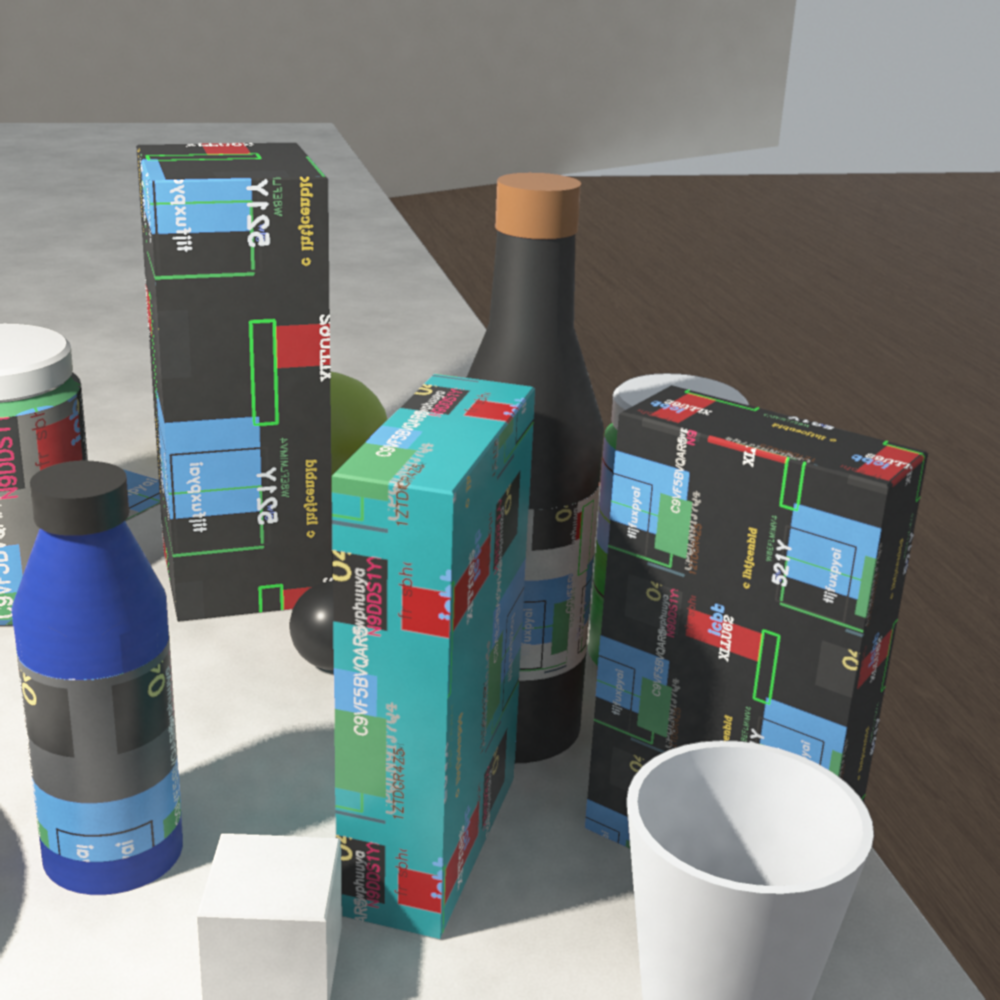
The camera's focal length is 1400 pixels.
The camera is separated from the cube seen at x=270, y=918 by 42.7 cm.
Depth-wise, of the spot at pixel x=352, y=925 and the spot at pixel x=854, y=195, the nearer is the spot at pixel x=352, y=925.
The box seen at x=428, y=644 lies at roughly 42.9 cm from the camera.
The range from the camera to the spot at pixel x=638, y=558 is 47.7 cm.
